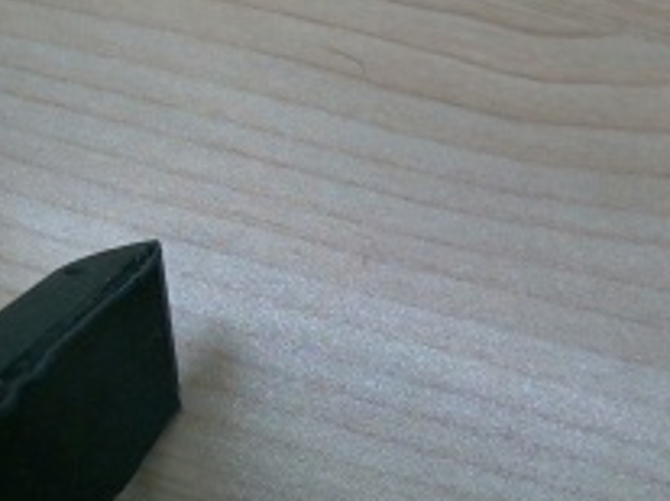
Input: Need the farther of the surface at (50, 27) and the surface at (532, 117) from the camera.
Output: The more distant is the surface at (50, 27).
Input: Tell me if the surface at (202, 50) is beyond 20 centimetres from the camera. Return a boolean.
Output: False
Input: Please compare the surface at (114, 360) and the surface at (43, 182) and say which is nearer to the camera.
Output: That's the surface at (114, 360).
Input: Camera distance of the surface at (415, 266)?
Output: It's roughly 10.4 centimetres from the lens.
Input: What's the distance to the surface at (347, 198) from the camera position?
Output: I'd say 11.0 centimetres.
